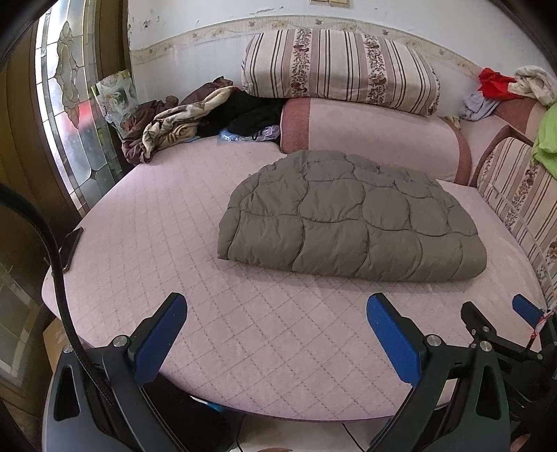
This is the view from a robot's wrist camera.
**Find a pink quilted bed. Give the pixel, then the depth in metres.**
(174, 216), 0.458 m

**What distance is there between pixel (430, 173) and pixel (328, 123) (metres)? Just the number.**
0.450

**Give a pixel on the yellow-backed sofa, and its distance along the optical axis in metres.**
yellow-backed sofa not found

